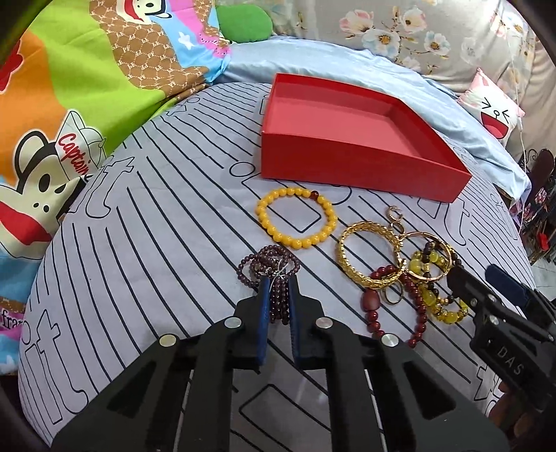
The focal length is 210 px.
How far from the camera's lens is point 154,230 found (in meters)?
0.156

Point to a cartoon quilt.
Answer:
(70, 87)

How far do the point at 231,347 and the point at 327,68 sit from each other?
596 mm

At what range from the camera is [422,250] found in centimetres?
16.7

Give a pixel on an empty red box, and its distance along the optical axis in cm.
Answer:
[351,174], 18.6 cm

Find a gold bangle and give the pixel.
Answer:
[372,257]

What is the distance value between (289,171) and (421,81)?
1139 millimetres

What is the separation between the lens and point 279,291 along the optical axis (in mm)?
132

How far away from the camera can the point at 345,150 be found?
16.5 centimetres

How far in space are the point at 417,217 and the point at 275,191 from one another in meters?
0.150

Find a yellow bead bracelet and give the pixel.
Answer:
(297, 219)

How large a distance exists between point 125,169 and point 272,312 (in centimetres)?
22.2

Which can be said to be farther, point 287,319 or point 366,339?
point 287,319

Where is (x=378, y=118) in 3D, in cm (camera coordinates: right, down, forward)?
(18.6, -19.9, 33.0)

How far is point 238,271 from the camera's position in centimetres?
14.5

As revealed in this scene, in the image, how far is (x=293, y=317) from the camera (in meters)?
0.086

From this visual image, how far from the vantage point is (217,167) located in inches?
8.15

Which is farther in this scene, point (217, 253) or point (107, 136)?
point (107, 136)

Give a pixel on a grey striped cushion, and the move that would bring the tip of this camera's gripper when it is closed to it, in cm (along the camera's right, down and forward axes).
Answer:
(156, 243), offset (-9.6, -2.1, 1.9)

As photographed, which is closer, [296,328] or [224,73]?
[296,328]

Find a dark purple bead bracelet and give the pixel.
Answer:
(275, 264)

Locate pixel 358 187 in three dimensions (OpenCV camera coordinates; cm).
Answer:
(8.1, -3.9, 20.3)

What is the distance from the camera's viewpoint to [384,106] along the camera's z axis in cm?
32.9
